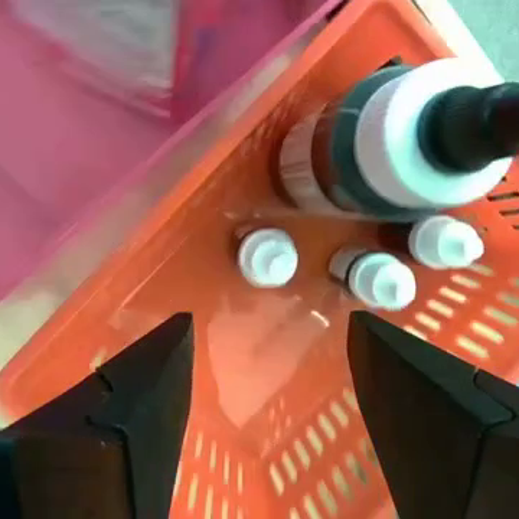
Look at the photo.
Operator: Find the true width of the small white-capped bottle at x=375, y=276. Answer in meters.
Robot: Roughly 0.018 m
